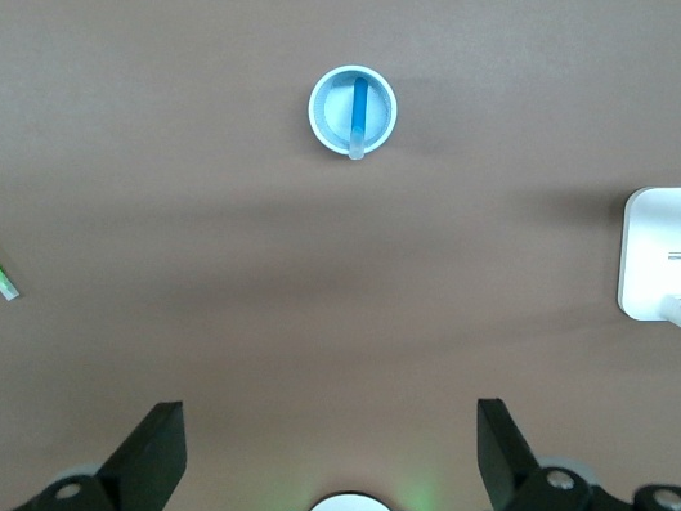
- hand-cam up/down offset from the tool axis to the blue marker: up by 6.6 inches
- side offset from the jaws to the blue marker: right by 0.4 inches
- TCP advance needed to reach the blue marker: 16.0 inches
